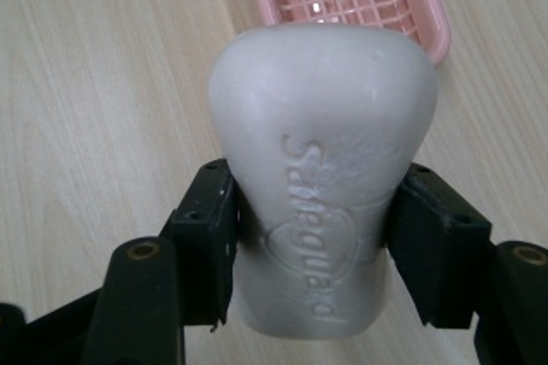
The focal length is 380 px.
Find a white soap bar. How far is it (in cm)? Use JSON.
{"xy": [324, 88], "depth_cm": 7.4}
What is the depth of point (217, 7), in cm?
20.9
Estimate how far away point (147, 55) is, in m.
0.20
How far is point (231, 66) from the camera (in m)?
0.08
